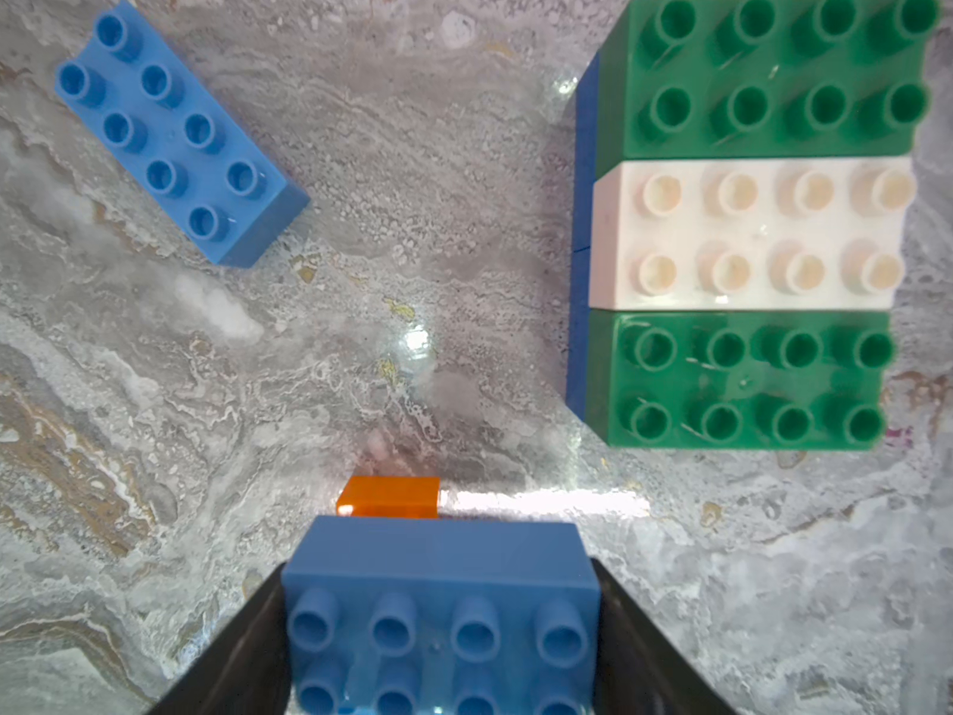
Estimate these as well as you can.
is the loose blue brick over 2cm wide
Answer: Yes
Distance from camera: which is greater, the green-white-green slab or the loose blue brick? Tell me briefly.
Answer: The loose blue brick is more distant.
